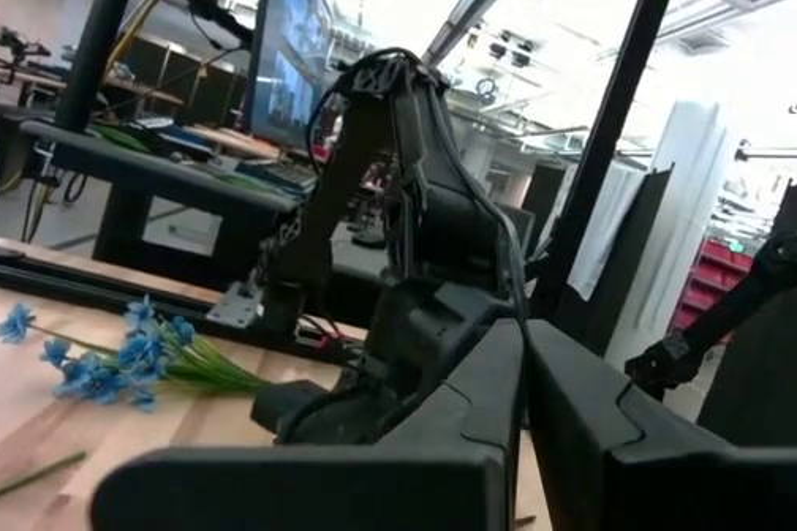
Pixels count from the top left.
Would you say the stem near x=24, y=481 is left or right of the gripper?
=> Left
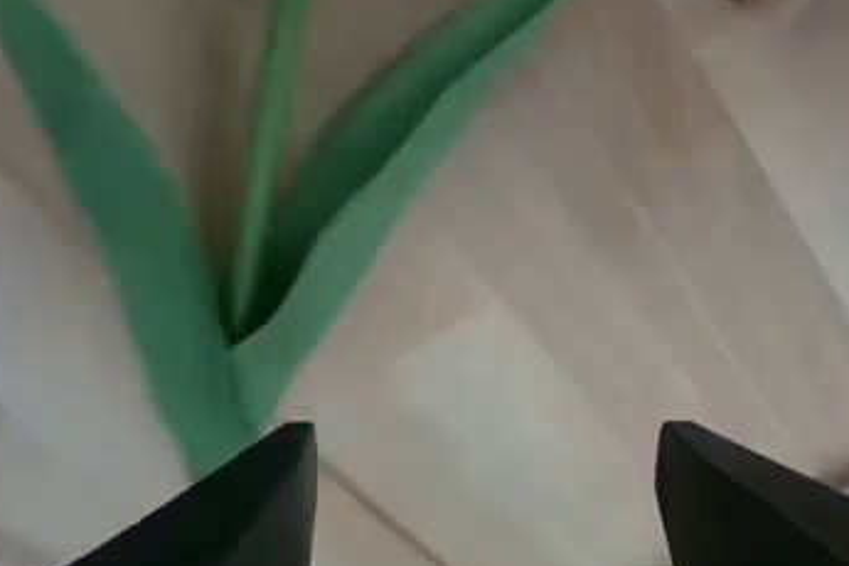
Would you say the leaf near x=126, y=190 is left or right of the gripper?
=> Left
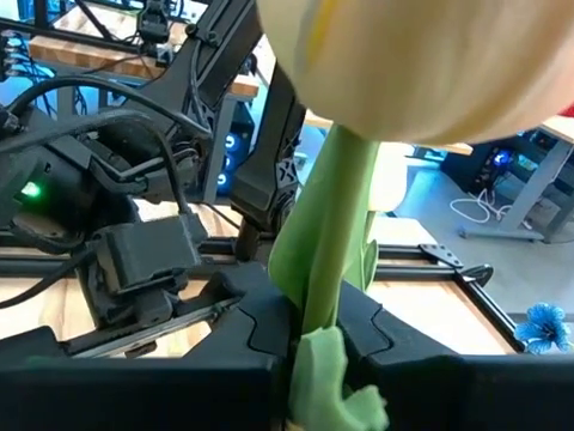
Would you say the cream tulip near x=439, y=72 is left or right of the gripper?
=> Right
